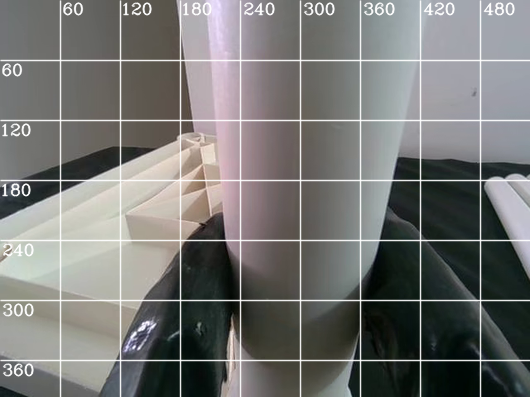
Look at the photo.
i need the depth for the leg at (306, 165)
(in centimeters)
Close to 5.6 centimetres.
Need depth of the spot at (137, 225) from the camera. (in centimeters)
34.3 centimetres or so.
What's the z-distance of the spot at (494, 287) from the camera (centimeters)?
It's about 26.6 centimetres away.
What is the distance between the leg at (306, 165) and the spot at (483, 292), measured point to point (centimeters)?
Roughly 27.6 centimetres in a straight line.
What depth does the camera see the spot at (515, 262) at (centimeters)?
Somewhere near 29.2 centimetres.
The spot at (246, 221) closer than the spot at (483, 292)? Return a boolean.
True
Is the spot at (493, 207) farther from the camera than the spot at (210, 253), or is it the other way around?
The spot at (493, 207) sits farther back.
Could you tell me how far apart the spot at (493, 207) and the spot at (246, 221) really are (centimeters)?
roughly 44.1 centimetres
